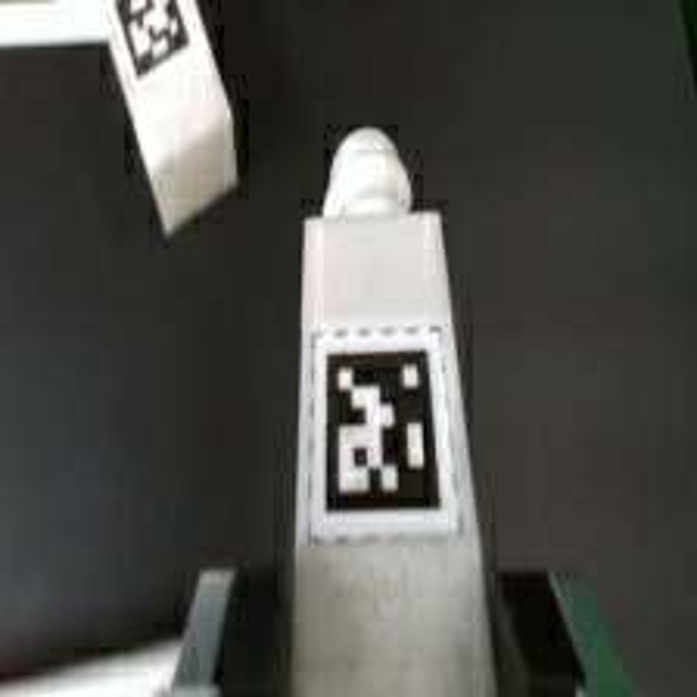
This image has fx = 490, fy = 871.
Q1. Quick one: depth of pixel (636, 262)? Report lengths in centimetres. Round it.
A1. The camera is 22 cm from pixel (636, 262).

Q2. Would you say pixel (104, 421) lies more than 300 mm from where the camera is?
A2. no

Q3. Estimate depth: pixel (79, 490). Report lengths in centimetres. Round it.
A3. The camera is 17 cm from pixel (79, 490).

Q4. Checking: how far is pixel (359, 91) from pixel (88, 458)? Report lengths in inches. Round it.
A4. Looks like 5 in.

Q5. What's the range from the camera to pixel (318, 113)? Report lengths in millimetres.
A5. Around 210 mm.

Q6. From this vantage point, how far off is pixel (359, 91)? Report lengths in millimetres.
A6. Close to 214 mm.

